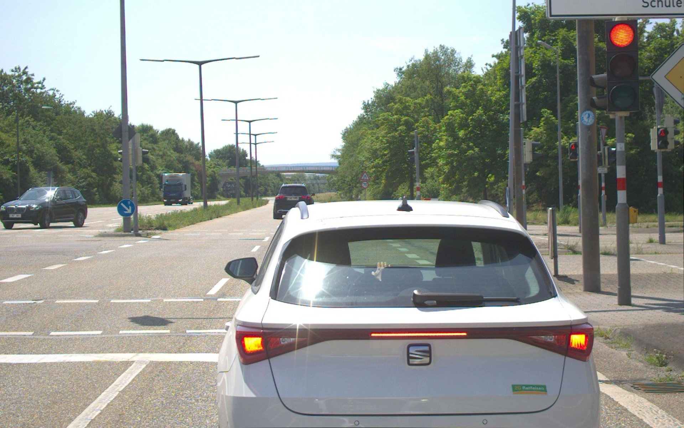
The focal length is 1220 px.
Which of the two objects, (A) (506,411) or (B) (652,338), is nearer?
(A) (506,411)

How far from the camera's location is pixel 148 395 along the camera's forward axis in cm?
900

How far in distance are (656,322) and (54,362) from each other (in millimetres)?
6536

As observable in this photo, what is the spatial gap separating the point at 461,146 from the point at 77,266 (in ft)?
139

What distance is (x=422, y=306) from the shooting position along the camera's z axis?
4816 millimetres

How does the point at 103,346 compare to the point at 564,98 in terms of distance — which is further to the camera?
the point at 564,98

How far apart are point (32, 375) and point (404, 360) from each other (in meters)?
5.86

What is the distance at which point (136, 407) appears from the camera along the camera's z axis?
8.47 metres

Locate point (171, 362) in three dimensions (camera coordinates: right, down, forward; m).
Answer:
(-1.48, 1.33, 10.74)

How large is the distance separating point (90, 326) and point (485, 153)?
2012 inches

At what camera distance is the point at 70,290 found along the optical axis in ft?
60.0

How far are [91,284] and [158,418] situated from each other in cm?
1139

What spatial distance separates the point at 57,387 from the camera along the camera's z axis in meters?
9.13

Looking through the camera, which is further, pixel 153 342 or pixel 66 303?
pixel 66 303

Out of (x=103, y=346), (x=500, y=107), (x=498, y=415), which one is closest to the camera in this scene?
(x=498, y=415)

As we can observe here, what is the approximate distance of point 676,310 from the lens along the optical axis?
14600 millimetres

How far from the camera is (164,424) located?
796cm

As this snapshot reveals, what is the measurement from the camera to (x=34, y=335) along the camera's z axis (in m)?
12.6

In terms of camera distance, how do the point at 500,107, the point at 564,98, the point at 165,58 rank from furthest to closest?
1. the point at 165,58
2. the point at 500,107
3. the point at 564,98

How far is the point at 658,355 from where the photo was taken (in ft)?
33.6

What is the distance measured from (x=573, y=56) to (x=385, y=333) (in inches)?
2278

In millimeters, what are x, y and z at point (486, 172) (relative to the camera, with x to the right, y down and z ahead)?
(8129, -2046, 67565)

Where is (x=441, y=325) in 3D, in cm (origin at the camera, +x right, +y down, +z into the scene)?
(40, 45, 482)
